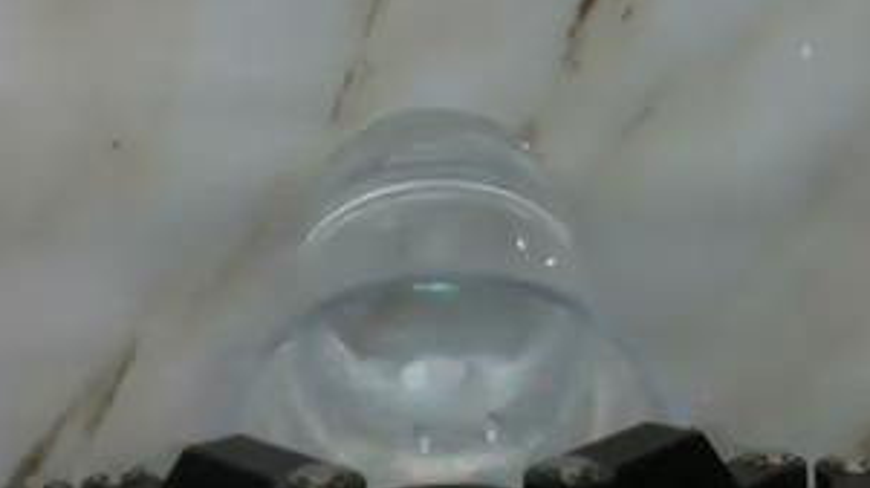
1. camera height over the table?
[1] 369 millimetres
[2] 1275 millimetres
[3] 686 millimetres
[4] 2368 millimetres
1
